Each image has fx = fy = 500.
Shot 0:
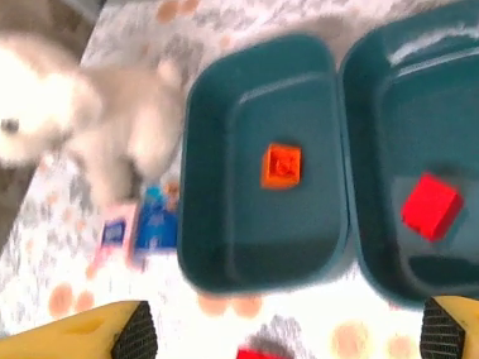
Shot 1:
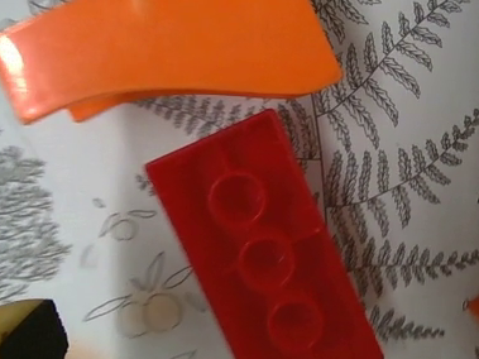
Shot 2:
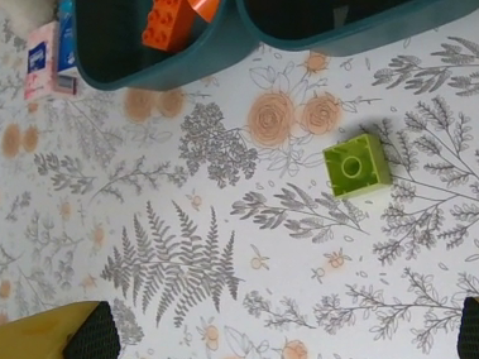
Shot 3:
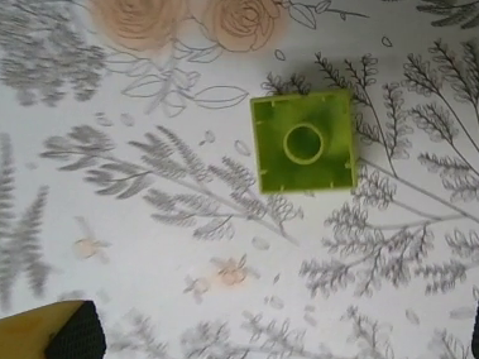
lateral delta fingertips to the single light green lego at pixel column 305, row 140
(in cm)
0.7 cm to the right
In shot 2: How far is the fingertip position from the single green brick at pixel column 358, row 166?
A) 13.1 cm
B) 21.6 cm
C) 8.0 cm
B
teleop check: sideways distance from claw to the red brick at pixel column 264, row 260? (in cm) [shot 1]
0.5 cm to the left
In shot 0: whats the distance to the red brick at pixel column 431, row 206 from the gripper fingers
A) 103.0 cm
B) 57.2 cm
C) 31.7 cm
C
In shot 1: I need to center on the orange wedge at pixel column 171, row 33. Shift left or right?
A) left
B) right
A
